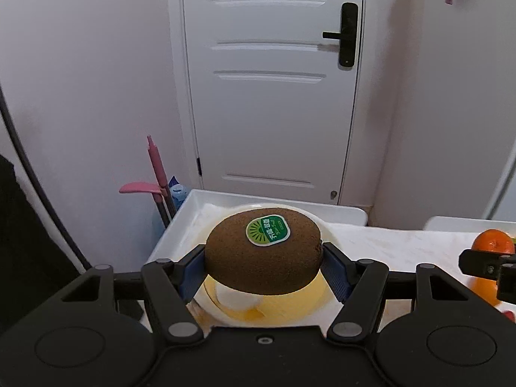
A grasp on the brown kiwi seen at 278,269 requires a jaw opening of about 57 millimeters.
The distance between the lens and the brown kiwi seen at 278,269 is 121 millimeters.
